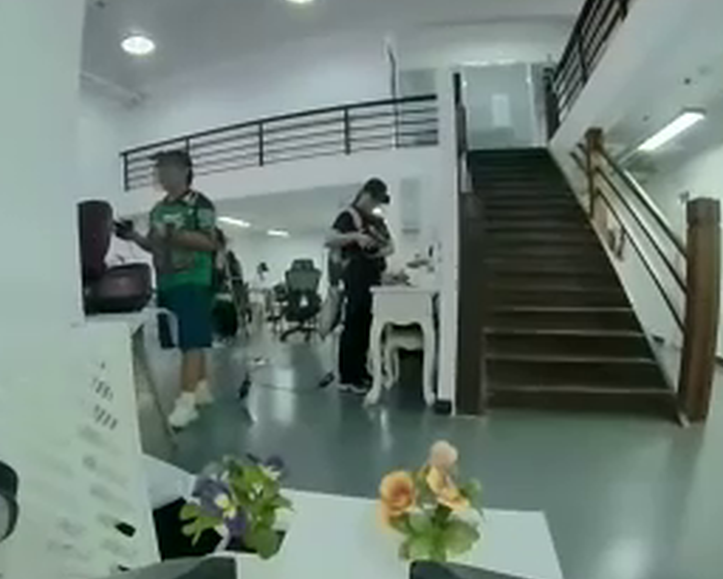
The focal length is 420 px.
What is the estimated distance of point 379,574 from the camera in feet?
1.373

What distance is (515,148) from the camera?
6.251m

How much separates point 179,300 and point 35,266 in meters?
1.304

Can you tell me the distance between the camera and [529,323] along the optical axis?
3021 millimetres

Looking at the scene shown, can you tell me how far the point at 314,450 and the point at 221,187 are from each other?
6021mm

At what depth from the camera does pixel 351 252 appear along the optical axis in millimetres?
3085

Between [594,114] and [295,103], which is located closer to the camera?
[594,114]

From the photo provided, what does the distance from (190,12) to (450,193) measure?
6.102 meters

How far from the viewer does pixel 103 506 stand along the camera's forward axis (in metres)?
0.270

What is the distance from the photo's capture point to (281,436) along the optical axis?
2.142m

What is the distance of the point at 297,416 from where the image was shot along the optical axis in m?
2.495

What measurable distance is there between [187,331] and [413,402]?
1473 millimetres

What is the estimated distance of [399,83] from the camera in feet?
23.208

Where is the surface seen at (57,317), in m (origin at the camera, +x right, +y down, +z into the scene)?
(-0.723, 0.050, 0.874)

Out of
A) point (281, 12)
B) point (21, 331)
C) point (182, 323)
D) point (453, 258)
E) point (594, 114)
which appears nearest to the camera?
point (21, 331)

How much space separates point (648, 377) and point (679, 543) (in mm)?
1586

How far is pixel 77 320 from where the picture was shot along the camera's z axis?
924 millimetres

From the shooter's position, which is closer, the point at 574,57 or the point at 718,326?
the point at 718,326

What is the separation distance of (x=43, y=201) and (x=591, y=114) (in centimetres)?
455.1

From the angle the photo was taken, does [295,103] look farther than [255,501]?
Yes

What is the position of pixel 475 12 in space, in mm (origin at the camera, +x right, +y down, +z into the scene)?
(1848, -4412, 6287)

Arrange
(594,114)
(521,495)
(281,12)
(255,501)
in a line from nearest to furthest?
(255,501) < (521,495) < (594,114) < (281,12)

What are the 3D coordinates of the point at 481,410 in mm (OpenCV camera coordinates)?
(718, 701, 2417)
